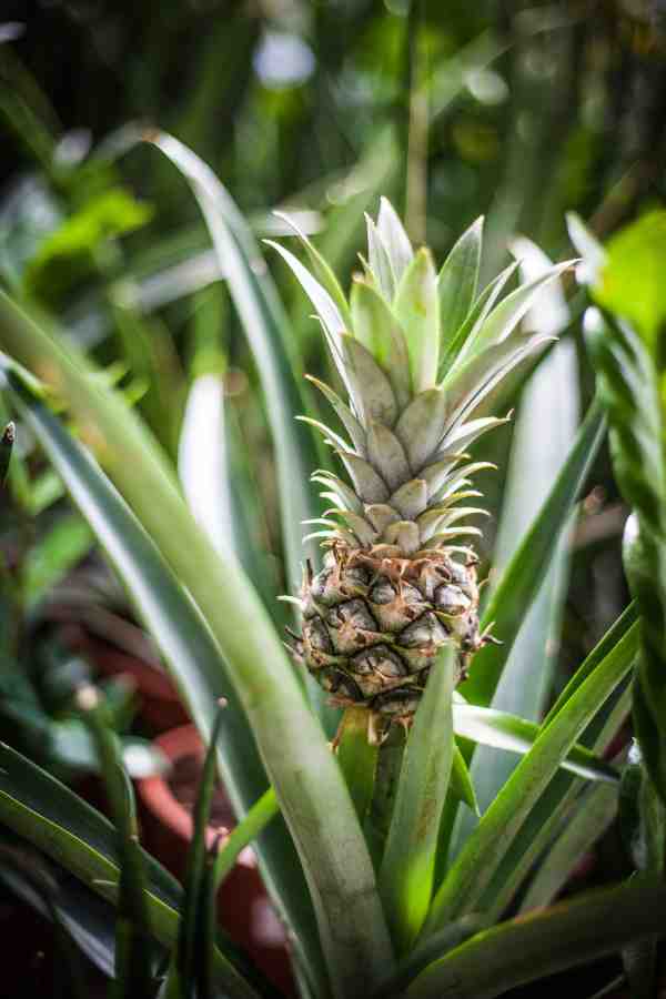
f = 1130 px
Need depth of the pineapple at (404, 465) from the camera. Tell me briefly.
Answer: The range from the camera to the pineapple at (404, 465) is 46.1 centimeters.
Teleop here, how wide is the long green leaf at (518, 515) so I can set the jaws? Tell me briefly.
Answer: The real width of the long green leaf at (518, 515) is roughly 3.5 centimeters.
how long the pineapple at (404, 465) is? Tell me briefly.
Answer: Lengthwise, the pineapple at (404, 465) comes in at around 21.6 centimeters.
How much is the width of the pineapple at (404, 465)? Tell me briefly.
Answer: Edge to edge, the pineapple at (404, 465) spans 7.0 centimeters.
